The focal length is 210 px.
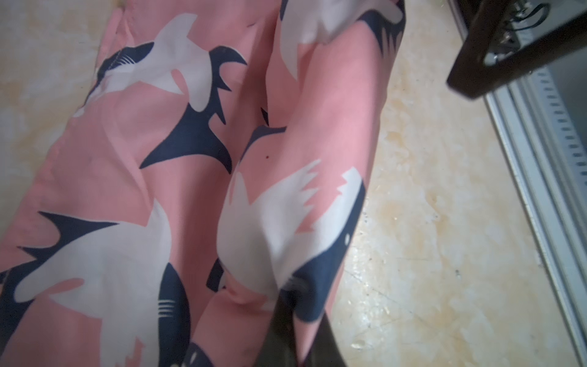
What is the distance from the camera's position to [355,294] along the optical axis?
0.15 meters

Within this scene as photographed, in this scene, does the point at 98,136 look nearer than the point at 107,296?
No

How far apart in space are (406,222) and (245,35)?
0.666 feet

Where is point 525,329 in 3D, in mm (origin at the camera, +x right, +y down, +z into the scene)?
(199, 120, 177)

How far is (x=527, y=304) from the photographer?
18.4 centimetres

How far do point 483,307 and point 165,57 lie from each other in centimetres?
32.3

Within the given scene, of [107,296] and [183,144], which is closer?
[107,296]

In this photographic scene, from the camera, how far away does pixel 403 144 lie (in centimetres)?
19.7

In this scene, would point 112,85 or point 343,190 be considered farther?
point 112,85

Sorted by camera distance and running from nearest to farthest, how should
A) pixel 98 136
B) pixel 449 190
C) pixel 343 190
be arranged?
pixel 343 190 < pixel 98 136 < pixel 449 190

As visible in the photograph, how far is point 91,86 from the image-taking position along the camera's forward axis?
147mm

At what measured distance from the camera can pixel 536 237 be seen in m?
0.21

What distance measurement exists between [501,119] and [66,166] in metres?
0.41

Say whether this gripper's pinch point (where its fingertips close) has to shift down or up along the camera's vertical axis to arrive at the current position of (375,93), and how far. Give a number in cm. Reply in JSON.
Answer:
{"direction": "up", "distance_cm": 8.2}

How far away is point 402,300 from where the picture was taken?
0.520 ft

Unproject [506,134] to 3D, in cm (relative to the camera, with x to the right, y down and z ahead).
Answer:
(24.0, -5.0, 23.3)

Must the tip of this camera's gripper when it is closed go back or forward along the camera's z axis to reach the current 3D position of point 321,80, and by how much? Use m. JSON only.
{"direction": "back", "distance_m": 0.019}

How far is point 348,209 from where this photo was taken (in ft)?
0.22

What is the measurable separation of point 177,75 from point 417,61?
24.4cm

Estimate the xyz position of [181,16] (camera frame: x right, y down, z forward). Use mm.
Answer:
(-96, -130, 173)

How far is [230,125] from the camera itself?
159mm

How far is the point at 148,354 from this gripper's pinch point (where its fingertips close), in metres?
0.09

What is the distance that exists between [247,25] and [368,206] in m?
0.18

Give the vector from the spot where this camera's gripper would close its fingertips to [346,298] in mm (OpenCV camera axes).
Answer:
(37, 29, 53)

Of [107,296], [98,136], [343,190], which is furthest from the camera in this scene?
[98,136]

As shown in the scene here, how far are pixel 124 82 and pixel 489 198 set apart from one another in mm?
335

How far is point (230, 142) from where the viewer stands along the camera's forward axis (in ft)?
0.51
